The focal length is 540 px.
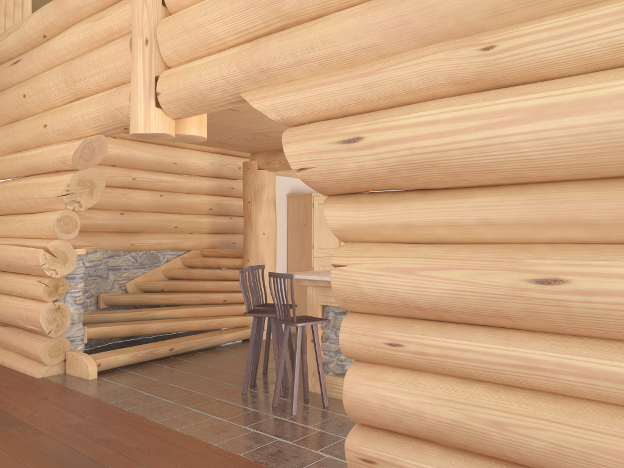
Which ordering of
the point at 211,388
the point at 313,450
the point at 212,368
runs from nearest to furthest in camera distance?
the point at 313,450, the point at 211,388, the point at 212,368

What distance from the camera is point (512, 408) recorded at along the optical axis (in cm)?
273

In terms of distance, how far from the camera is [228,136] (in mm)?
7428

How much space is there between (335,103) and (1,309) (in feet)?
19.0

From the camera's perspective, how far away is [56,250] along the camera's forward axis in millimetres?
6434

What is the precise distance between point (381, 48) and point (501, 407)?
218cm

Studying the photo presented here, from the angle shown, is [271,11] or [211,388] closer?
[271,11]

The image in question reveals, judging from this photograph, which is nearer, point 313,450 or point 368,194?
point 368,194

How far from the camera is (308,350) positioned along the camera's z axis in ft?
19.2

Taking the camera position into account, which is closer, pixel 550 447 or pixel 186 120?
pixel 550 447

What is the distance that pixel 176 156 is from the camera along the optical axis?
911cm

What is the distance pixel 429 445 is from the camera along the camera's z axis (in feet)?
10.3

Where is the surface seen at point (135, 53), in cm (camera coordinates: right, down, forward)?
(-160, -164, 489)

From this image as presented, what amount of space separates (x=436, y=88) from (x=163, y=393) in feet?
14.1

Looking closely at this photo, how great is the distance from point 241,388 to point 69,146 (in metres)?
3.27

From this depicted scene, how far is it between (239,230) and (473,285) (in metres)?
7.76

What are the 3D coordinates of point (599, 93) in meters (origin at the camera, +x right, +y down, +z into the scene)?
(1.31, -0.64, 2.45)

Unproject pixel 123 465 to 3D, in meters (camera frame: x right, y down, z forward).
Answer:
(-1.37, 1.68, 3.93)

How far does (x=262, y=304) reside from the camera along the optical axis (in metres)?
6.47

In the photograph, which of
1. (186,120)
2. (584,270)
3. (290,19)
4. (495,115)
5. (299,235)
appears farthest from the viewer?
(299,235)

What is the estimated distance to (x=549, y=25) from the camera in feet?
8.78

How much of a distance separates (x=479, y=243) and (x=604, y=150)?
818 mm

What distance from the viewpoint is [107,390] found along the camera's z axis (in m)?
5.81
